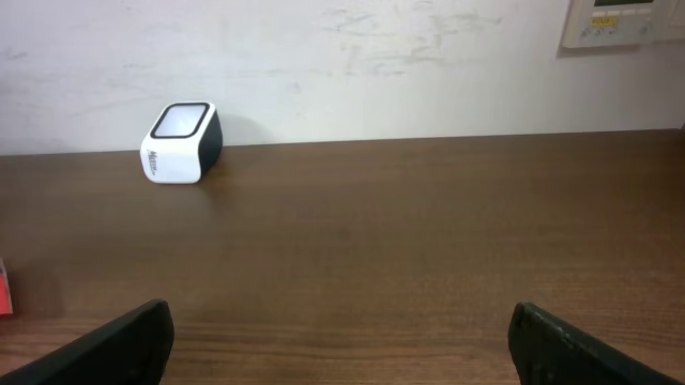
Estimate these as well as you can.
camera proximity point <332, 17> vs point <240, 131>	Point <332, 17>
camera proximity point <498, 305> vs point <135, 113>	Point <498, 305>
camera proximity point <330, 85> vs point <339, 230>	Point <339, 230>
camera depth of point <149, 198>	486 millimetres
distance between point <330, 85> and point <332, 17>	101 millimetres
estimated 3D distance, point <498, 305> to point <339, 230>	178 millimetres
